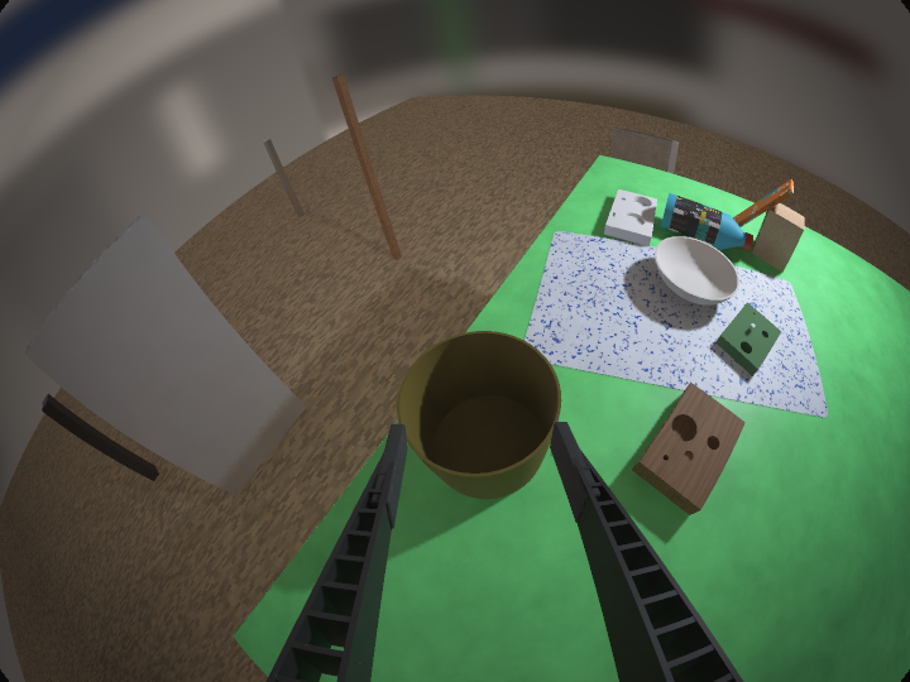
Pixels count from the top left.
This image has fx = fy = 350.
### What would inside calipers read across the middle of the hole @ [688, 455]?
1 centimetre

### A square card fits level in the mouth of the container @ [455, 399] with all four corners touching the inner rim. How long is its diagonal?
12 centimetres

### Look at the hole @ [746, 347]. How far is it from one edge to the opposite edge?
2 centimetres

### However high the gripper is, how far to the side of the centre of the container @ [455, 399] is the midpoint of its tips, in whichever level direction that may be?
7 centimetres

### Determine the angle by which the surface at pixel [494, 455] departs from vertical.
90°

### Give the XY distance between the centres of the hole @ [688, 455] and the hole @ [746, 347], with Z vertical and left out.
18 centimetres

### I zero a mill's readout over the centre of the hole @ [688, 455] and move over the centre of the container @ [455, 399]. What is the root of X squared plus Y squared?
20 centimetres

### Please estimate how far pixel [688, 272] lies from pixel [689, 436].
27 centimetres

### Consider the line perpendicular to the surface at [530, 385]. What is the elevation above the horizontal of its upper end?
4°

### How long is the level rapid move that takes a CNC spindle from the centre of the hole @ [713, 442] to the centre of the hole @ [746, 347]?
16 centimetres

